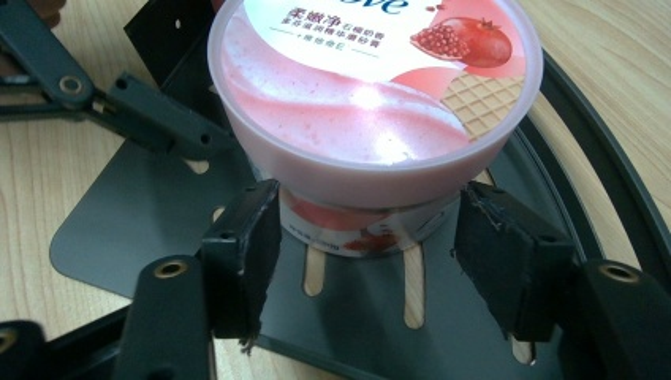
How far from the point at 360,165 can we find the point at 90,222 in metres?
0.129

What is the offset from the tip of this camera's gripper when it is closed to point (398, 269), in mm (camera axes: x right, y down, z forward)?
(17, 24, 26)

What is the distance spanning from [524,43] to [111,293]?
169 mm

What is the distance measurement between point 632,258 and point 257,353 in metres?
0.156

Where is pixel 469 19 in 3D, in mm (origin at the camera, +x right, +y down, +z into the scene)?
(41, -52, 103)

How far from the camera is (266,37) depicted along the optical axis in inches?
3.92

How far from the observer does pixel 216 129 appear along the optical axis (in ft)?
0.494

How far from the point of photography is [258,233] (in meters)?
0.075

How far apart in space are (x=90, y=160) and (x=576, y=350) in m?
0.196

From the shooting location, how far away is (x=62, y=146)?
0.168 metres

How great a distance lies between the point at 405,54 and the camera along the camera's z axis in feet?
0.318

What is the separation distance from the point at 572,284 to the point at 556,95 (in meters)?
0.104

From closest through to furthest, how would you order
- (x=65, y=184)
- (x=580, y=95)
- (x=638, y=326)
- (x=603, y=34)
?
(x=638, y=326) → (x=580, y=95) → (x=65, y=184) → (x=603, y=34)

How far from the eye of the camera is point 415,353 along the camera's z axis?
0.404 feet

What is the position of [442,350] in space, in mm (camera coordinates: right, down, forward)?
(39, 58, 124)

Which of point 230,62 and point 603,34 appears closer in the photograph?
point 230,62

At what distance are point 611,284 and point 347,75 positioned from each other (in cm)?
7.5

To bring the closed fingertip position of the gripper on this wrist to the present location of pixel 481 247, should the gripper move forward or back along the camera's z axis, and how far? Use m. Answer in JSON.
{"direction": "back", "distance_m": 0.027}

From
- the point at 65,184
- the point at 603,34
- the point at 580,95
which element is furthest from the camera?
the point at 603,34

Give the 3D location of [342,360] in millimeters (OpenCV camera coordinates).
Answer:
(3, 60, 122)

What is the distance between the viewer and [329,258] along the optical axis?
0.460 feet

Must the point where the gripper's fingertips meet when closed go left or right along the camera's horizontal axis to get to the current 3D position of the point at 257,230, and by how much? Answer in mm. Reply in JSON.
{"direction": "left", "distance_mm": 26}

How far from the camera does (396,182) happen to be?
87mm

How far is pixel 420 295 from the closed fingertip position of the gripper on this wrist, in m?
0.046

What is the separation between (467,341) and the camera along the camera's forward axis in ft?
0.410

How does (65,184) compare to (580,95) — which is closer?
(580,95)

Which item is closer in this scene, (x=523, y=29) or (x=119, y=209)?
(x=523, y=29)
